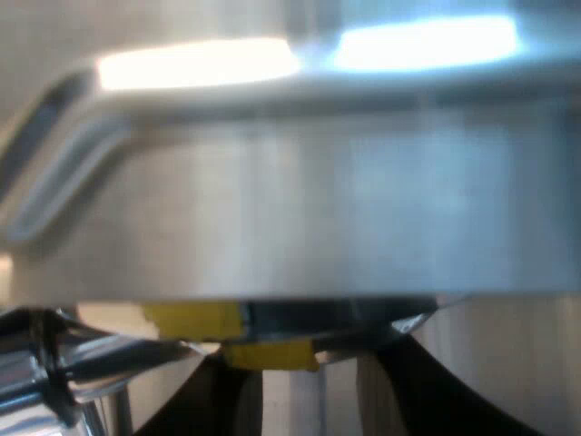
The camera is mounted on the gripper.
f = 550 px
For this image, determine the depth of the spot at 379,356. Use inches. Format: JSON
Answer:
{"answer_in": 3.5}
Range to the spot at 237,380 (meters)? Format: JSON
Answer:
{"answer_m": 0.088}
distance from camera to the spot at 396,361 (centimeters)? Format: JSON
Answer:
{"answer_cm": 8.6}
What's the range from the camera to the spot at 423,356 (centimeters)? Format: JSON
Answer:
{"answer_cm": 8.7}
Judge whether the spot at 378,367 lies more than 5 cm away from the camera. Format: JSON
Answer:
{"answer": true}
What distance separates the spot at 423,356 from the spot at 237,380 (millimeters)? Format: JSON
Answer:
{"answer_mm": 29}
